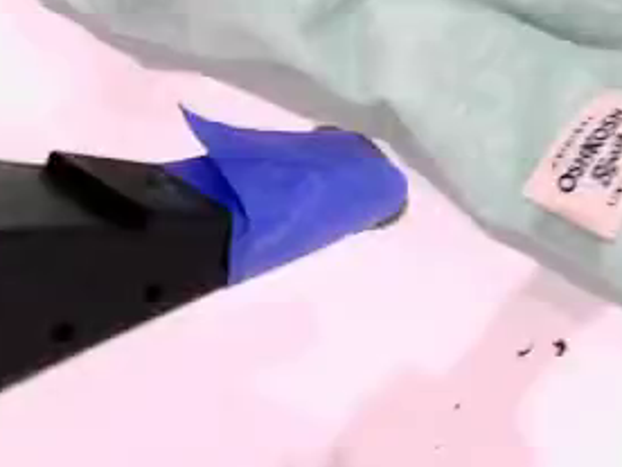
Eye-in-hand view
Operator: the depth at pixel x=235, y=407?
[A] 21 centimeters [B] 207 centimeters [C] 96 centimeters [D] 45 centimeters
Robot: A
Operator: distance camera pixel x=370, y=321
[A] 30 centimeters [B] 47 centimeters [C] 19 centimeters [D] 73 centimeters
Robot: C
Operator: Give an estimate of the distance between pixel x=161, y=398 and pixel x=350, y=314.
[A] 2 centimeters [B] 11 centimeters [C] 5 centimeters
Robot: C
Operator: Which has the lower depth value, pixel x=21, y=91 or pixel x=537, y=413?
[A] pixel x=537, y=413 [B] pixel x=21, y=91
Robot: A
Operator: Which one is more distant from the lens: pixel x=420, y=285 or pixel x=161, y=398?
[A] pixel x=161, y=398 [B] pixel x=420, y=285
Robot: A
